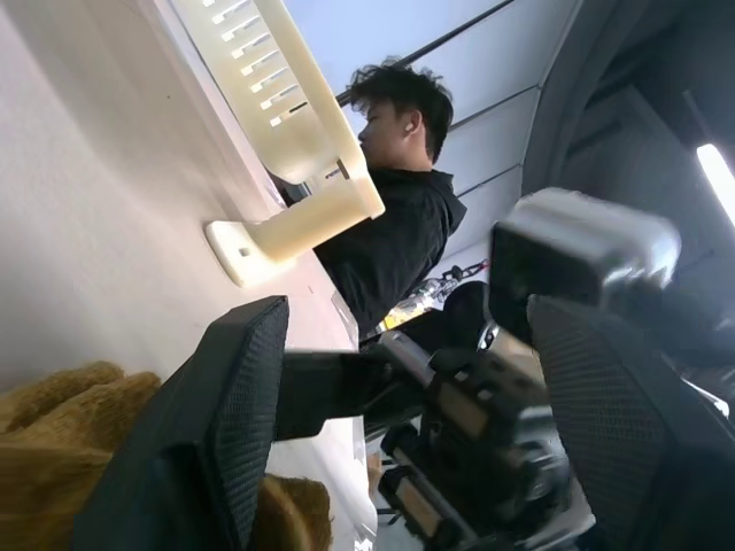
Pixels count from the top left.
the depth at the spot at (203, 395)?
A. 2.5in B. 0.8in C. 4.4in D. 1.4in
A
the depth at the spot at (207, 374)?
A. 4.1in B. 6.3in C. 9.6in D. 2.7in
D
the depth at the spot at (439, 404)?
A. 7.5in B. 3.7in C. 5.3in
C
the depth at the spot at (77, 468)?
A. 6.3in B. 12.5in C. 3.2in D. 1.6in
C
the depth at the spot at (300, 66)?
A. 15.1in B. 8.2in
B
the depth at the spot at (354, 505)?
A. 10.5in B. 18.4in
A
